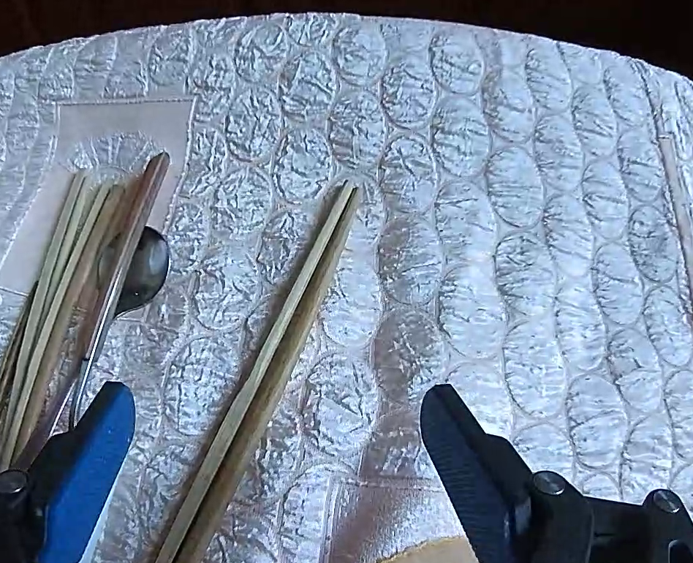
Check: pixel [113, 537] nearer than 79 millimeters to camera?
No.
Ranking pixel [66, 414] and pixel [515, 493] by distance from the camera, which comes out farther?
Pixel [66, 414].
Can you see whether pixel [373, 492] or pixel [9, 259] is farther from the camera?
Pixel [9, 259].
